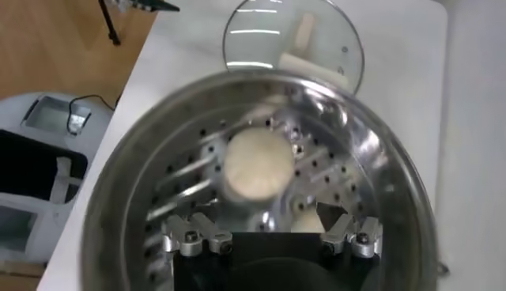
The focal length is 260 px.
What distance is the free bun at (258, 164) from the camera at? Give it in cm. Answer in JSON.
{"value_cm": 25.6}
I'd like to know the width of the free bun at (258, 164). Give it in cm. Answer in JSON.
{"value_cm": 7.3}
